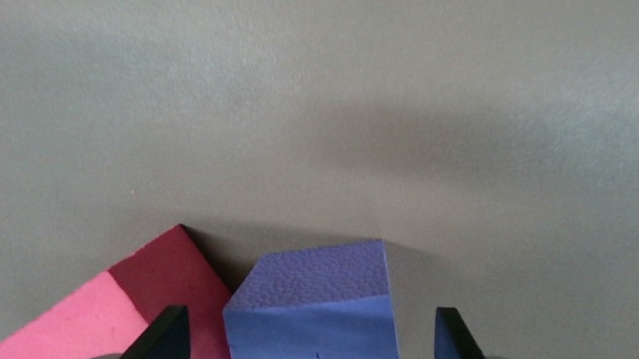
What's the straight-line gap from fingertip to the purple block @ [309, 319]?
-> 20 millimeters
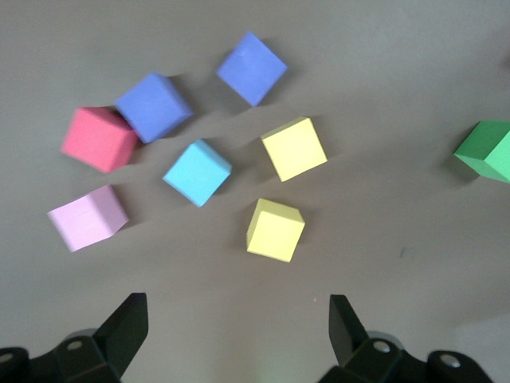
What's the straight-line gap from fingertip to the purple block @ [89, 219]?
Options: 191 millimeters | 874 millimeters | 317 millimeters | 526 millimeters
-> 317 millimeters
